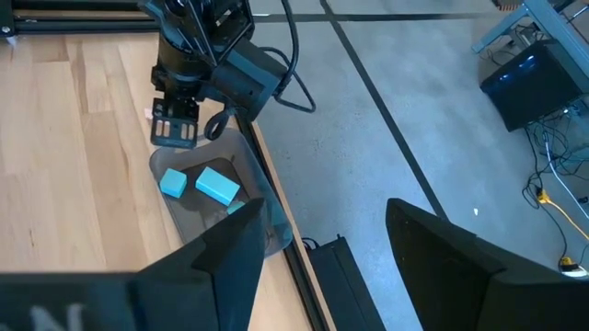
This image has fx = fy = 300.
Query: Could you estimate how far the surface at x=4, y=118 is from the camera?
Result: 16.9 inches
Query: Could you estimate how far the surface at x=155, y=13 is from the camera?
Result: 11.0 inches
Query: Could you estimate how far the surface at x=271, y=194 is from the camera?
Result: 19.5 inches
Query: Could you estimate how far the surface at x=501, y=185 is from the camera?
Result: 78.7 inches
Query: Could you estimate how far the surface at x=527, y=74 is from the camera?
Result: 86.0 inches
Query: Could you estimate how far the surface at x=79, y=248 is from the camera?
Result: 15.6 inches
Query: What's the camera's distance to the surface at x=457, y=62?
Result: 96.9 inches
